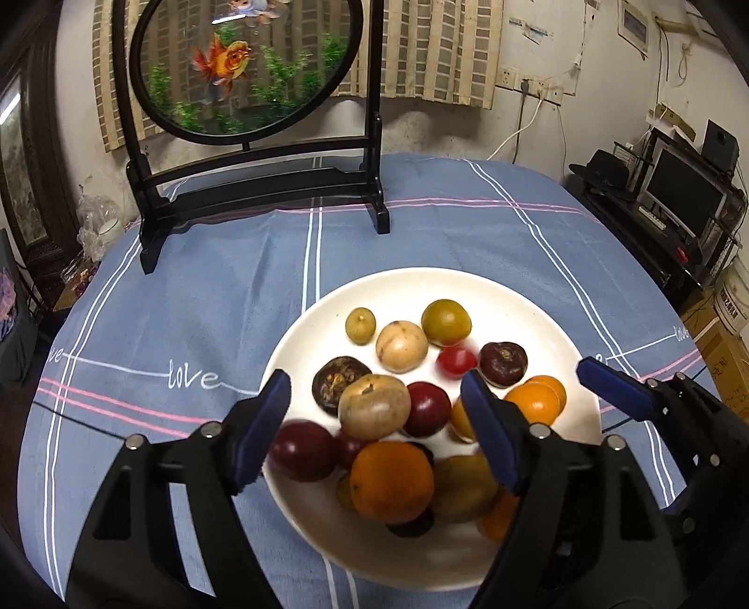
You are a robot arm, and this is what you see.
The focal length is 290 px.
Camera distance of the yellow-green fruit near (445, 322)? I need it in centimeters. 21.8
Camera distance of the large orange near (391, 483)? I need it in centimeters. 11.0
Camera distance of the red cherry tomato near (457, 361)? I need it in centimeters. 19.9
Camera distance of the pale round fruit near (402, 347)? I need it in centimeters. 20.8
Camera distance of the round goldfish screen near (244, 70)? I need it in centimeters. 23.9
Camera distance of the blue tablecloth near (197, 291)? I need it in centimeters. 27.5
